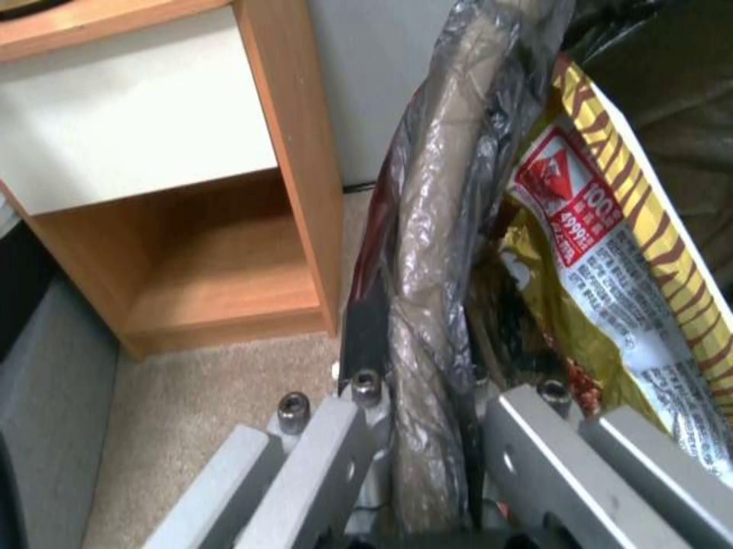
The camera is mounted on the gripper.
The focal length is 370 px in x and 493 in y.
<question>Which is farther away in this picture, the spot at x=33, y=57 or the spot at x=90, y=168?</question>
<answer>the spot at x=90, y=168</answer>
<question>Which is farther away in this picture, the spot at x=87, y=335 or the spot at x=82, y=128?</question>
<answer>the spot at x=87, y=335</answer>
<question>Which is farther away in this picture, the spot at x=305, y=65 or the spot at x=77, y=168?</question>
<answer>the spot at x=305, y=65</answer>
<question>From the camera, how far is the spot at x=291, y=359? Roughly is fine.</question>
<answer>67 centimeters</answer>
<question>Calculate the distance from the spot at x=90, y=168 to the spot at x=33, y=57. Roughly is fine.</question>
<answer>10 centimeters</answer>
